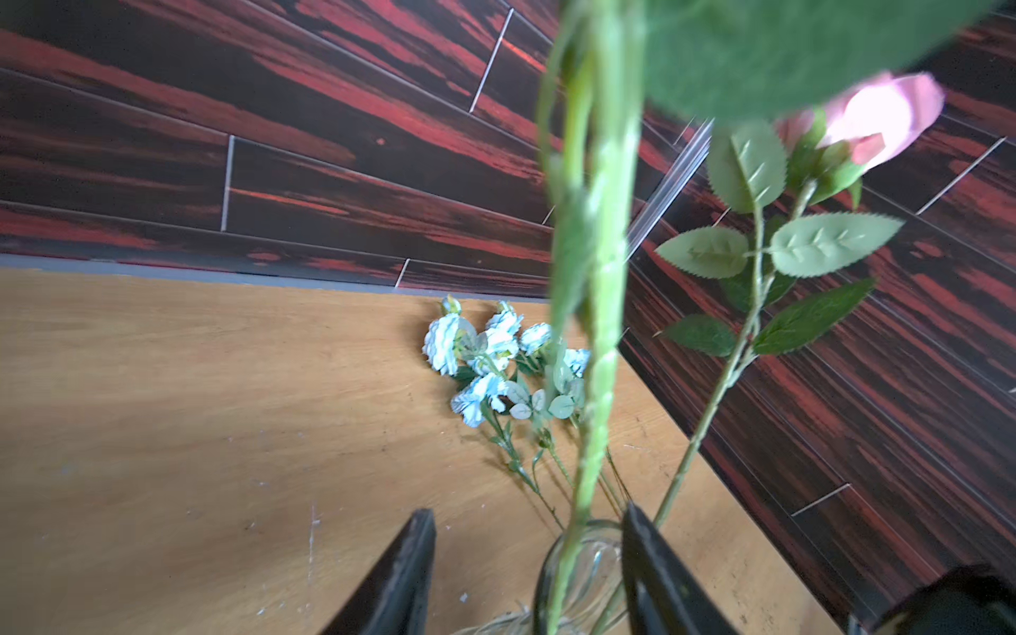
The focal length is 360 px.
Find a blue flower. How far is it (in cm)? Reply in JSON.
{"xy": [488, 387], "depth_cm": 44.3}
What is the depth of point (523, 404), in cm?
45.9
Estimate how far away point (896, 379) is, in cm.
54.5
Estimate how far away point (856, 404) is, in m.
0.58
